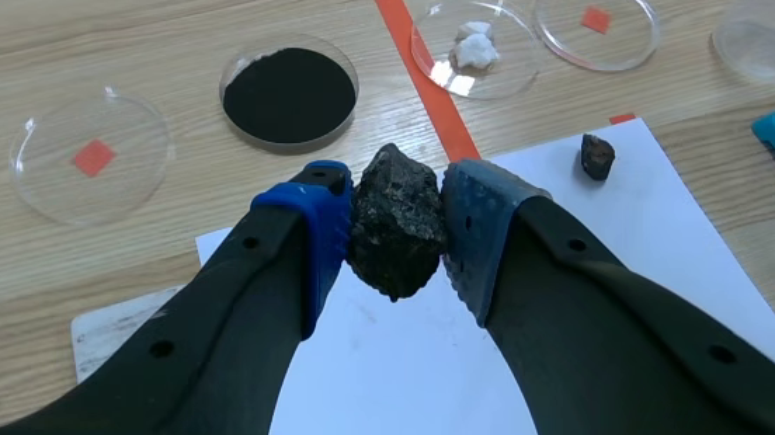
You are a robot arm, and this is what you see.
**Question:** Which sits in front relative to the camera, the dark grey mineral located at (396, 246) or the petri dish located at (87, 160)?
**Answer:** The dark grey mineral.

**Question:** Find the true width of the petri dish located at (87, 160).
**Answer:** Approx. 0.090 metres.

